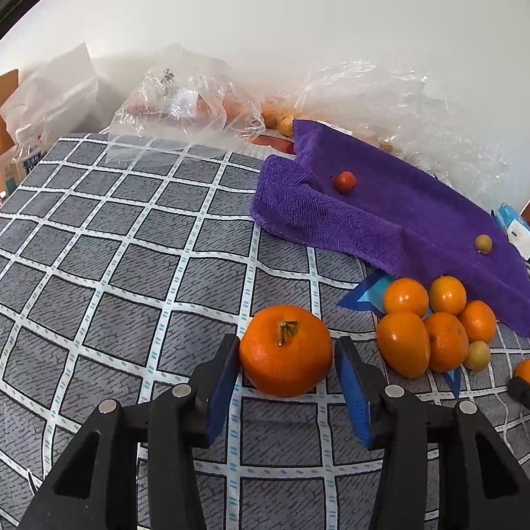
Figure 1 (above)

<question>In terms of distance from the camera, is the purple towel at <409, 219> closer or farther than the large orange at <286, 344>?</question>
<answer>farther</answer>
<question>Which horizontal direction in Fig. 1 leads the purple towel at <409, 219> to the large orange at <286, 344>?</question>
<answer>left</answer>
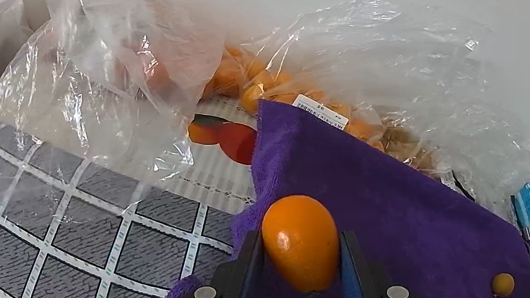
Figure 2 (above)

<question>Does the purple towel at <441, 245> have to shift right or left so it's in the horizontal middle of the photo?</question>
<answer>left</answer>
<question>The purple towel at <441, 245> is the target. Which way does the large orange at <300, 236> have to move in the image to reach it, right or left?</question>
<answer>right</answer>
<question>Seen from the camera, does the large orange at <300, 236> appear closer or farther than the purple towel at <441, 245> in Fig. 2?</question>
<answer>closer</answer>
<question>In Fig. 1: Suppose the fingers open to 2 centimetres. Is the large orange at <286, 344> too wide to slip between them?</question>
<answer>Yes</answer>
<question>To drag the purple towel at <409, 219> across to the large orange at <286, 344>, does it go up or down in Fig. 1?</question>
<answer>down</answer>
